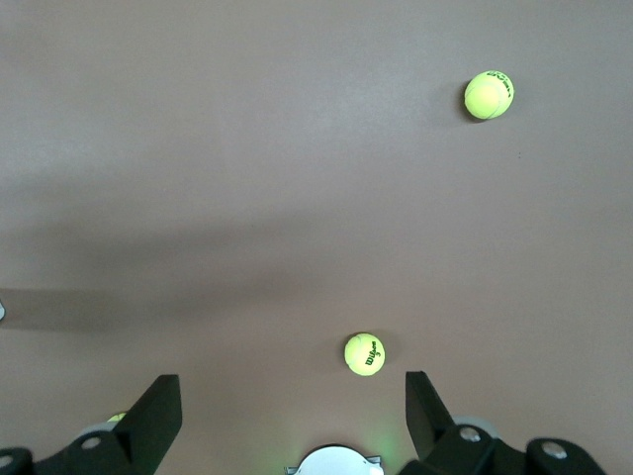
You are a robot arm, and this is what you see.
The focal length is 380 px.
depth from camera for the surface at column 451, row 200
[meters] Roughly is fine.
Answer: 0.63 meters
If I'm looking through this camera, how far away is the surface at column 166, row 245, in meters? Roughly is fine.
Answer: 0.64 meters
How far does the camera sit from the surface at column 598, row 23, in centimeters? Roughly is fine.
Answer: 57 centimeters
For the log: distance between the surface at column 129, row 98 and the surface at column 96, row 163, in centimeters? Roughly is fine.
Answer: 12 centimeters
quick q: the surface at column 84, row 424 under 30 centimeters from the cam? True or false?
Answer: false
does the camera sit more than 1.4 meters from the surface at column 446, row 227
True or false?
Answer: false
